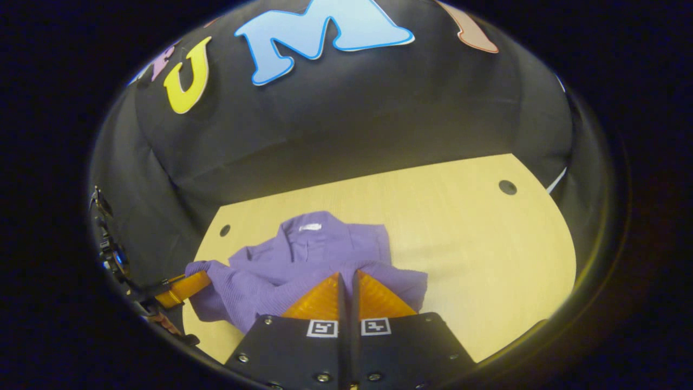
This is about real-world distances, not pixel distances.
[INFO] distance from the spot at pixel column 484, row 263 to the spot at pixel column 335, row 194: 393 mm
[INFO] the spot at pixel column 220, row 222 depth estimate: 527 mm
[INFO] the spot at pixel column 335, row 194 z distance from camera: 465 mm
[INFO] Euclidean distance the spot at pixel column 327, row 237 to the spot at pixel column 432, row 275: 221 mm
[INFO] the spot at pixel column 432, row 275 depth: 232 mm
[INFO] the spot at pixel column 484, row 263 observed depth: 208 mm
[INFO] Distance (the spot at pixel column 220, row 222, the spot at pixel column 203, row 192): 204 mm
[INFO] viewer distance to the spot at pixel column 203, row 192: 569 mm
